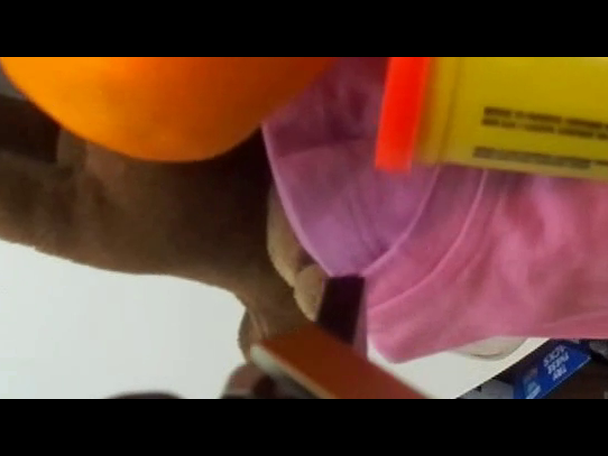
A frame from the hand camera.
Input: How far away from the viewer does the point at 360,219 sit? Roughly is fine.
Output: 8 inches
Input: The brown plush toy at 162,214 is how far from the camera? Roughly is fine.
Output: 9 inches
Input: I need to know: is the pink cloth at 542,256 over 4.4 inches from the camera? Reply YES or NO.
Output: YES
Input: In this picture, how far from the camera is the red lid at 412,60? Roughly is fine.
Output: 6 inches
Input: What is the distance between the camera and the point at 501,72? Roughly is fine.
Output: 6 inches
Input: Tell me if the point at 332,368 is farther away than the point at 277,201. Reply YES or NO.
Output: NO
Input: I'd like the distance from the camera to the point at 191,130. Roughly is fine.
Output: 6 inches
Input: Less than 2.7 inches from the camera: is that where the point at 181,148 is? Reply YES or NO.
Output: NO
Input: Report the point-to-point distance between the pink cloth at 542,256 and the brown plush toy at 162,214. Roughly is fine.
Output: 4 inches
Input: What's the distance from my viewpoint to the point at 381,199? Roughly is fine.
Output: 8 inches
